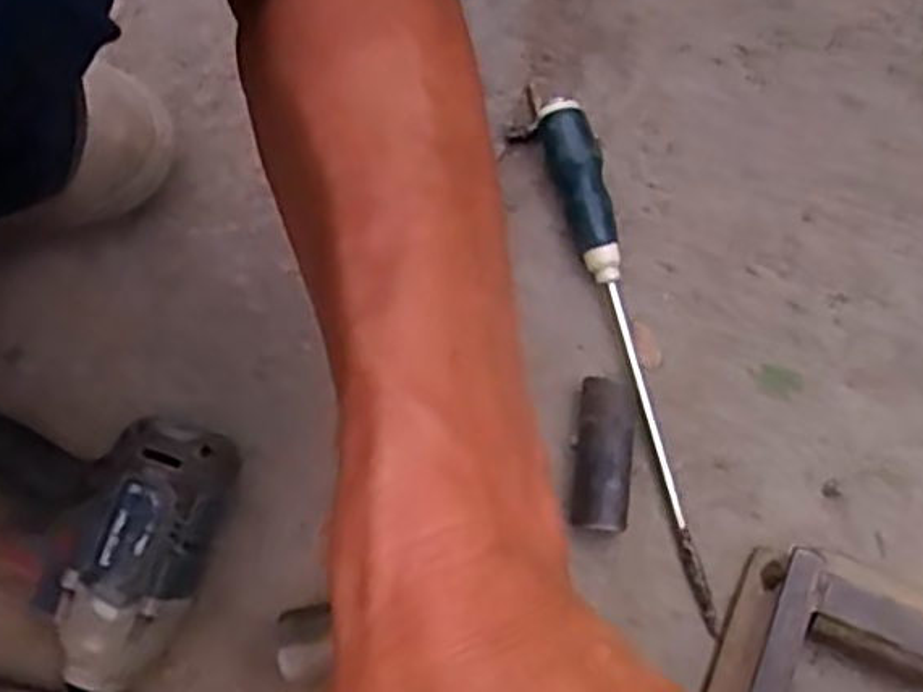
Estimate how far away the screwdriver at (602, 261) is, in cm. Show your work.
Edge pixels: (530, 94), (717, 635)
Physical span across the line of sight ≈ 31.2 cm
Apparent span = sqrt((717 - 530)^2 + (635 - 94)^2) = 572 px
Focal length ≈ 960 px
Depth = focal length * physical span / apparent span = 960 * 31.2 / 572 = 52.4 cm
